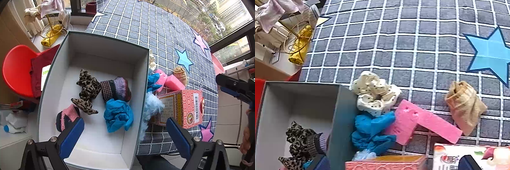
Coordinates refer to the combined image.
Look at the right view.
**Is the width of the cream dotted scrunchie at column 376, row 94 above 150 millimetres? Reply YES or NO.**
NO

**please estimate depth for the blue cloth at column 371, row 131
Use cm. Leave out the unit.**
27.5

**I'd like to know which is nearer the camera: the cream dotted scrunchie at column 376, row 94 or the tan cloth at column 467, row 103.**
tan cloth

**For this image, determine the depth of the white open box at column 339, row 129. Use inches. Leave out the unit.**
10.3

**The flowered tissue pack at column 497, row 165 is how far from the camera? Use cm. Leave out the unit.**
21.1

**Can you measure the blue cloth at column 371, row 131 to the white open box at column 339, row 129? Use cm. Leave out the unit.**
5.0

